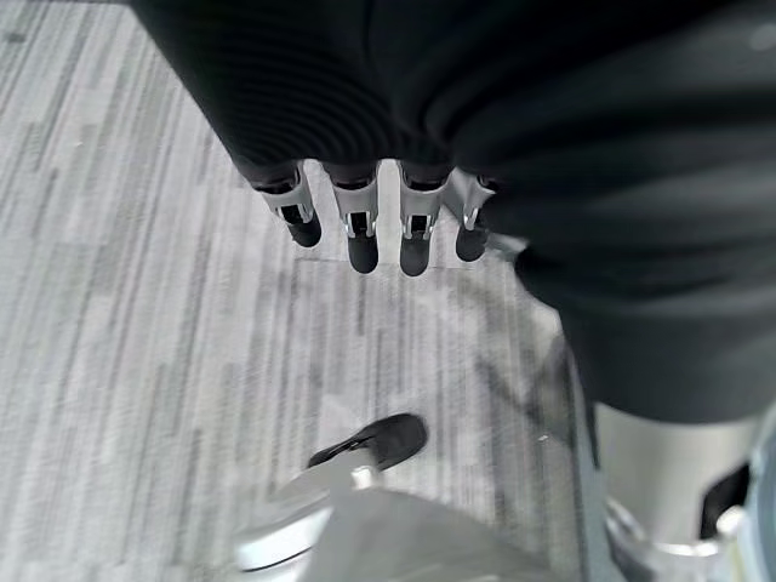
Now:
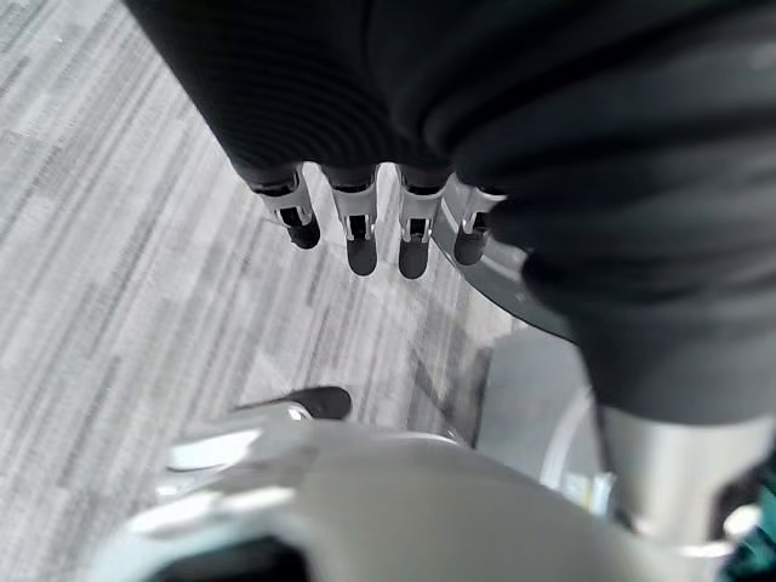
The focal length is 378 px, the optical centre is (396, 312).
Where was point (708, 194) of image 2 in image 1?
on the gripper
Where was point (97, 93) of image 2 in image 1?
[122, 186]
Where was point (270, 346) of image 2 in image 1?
[333, 385]
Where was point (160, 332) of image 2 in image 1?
[230, 397]
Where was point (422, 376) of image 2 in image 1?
[496, 381]
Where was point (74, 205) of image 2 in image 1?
[128, 296]
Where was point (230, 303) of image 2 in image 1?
[286, 352]
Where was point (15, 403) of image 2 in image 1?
[120, 493]
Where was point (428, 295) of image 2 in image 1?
[482, 290]
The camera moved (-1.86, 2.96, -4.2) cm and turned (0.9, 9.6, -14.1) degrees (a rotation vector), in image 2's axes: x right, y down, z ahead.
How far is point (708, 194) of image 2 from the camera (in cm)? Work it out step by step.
In image 1: it moves with the camera, so can't triangulate
Depth by eye ≈ 5.3 cm
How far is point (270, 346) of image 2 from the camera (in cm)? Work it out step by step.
In image 1: (333, 385)
Lens distortion: small
With the camera's turn undone = (333, 385) rotated by (-0.9, -9.6, 14.1) degrees = (248, 368)
Shift in x = 248 − 270 = -22 px
Pixels from centre = 248 − 396 = -148 px
Depth = (focal length × move right − pixels from centre × move ahead) ÷ shift = (378 × (-1.86) − (-148) × (-4.2)) ÷ (-22) = (-703.08 − 621.6) ÷ (-22) = -1324.68 ÷ (-22) = 60.2 cm
